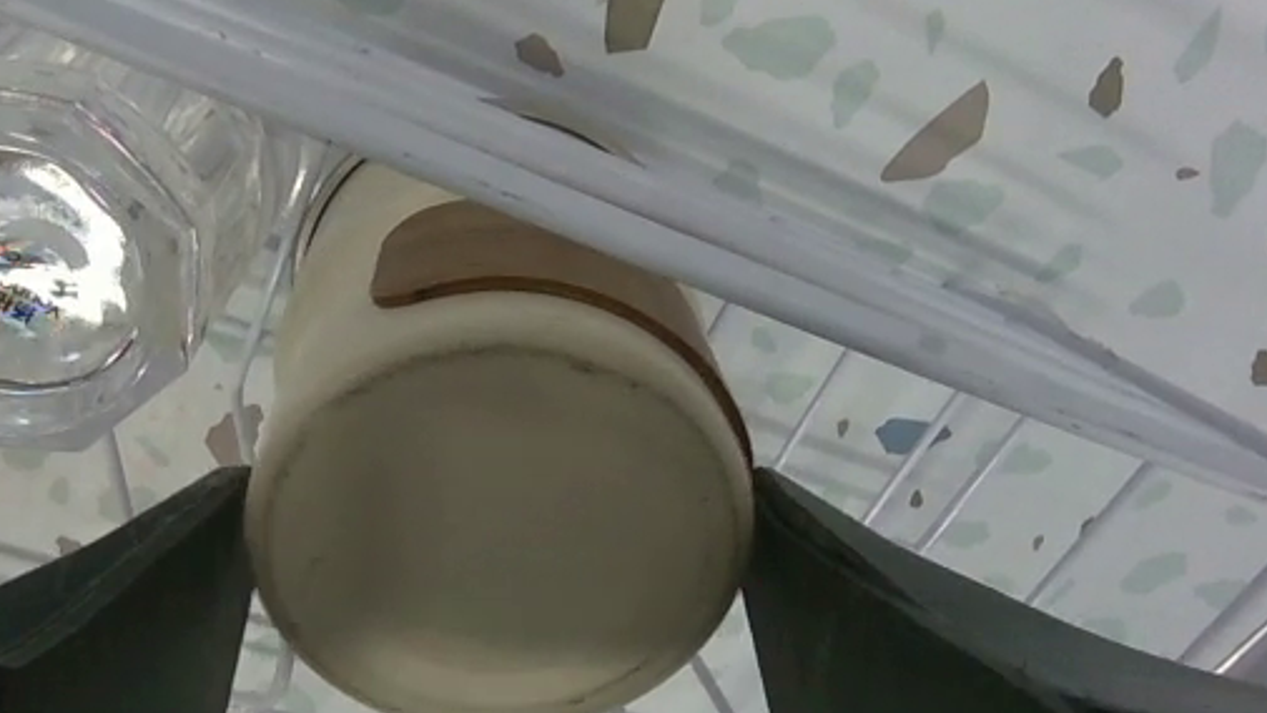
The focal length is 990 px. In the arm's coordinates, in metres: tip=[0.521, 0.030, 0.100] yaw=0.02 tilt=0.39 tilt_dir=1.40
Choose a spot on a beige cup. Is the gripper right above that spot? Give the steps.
Beige cup: at (500, 485)
Spot straight below the gripper: (492, 480)
Offset right in the picture ≈ -0.001 m
Offset up in the picture ≈ 0.015 m
Picture right, in the arm's axes = (cos(yaw), sin(yaw)) = (cos(0.02), sin(0.02)) = (1.000, 0.020)
Picture up, in the arm's axes = (-sin(yaw), cos(yaw)) = (-0.020, 1.000)
Move = offset right × picture right + offset up × picture up = -0.001 × (1.000, 0.020) + 0.015 × (-0.020, 1.000) = (-0.001, 0.015) m
New position = tip + move = (0.521, 0.030) + (-0.001, 0.015) = (0.520, 0.045) m
Length of the move = √((-0.001)² + 0.015²) = 0.015 m
Lined up (within 0.02 m)? 0.015 < 0.02, so yes
